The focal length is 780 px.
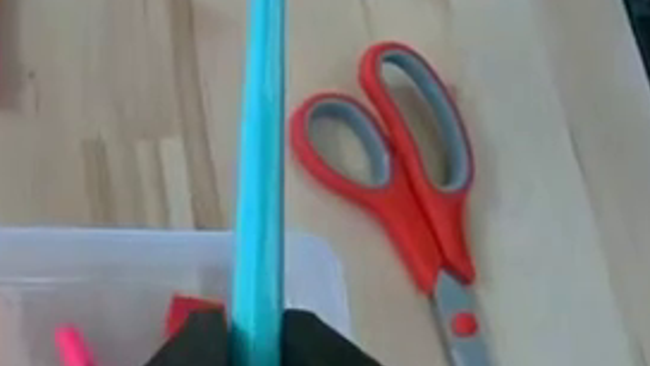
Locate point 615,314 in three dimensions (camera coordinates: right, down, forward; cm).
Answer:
(12.1, 5.7, 35.2)

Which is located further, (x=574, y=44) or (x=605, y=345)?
(x=574, y=44)

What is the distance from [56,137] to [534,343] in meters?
0.211

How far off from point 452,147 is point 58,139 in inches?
6.36

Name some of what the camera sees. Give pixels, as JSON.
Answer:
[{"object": "clear box", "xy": [5, 295]}, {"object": "teal pencil", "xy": [259, 137]}]

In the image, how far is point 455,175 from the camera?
1.092 ft

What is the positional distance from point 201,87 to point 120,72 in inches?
1.34

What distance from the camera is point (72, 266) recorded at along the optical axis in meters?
0.268

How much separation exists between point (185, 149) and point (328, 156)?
0.200 feet

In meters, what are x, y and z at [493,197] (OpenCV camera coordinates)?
(0.070, 0.007, 0.349)

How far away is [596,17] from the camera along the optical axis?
0.404m

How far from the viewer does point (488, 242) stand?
13.41 inches

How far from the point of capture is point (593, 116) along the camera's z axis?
38.3 cm

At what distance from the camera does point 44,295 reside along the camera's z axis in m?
0.264

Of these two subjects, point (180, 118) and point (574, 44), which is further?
point (574, 44)

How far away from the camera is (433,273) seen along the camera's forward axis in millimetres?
319

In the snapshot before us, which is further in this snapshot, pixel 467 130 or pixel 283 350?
pixel 467 130

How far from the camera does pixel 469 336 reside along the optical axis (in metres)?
0.322
